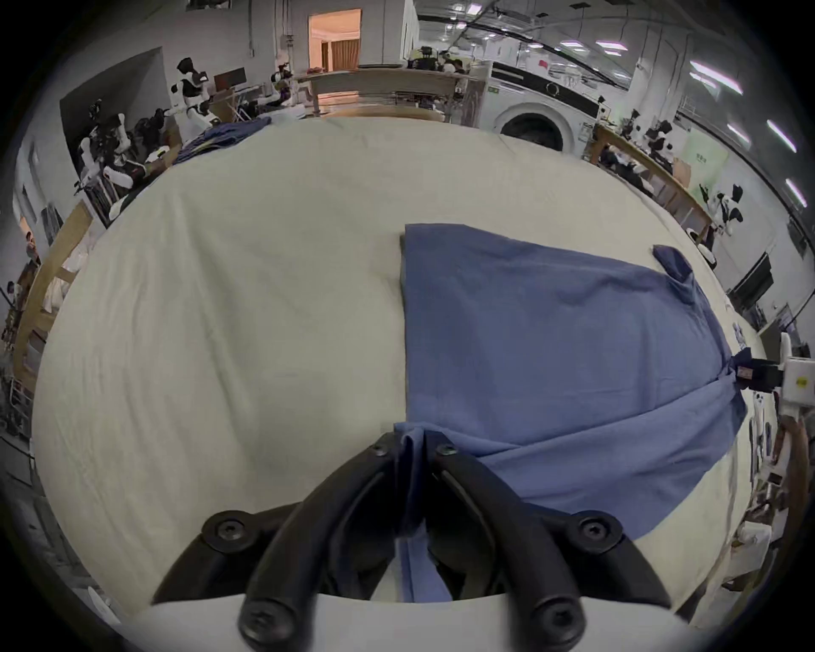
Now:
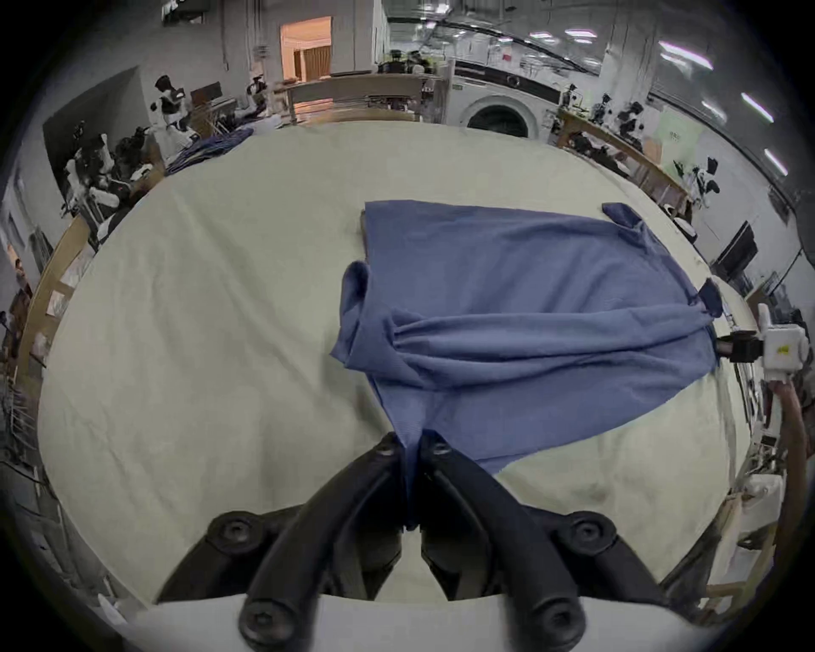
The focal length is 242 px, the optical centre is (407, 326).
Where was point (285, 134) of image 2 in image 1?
[308, 127]
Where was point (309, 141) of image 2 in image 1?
[332, 137]
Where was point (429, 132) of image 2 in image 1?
[466, 140]
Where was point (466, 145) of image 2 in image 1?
[509, 159]
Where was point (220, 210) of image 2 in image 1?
[219, 220]
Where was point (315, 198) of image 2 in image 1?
[335, 216]
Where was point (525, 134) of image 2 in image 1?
[559, 146]
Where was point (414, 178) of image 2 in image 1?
[458, 199]
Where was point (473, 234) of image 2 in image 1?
[534, 294]
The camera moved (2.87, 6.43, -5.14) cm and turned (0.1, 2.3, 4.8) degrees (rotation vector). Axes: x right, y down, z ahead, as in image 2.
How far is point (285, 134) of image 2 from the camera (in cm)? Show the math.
In image 1: (308, 127)
Lens distortion: too large to triangulate
Depth by eye ≈ 51.4 cm
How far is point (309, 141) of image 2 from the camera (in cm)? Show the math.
In image 1: (332, 137)
Lens distortion: too large to triangulate
Depth by eye ≈ 44.8 cm
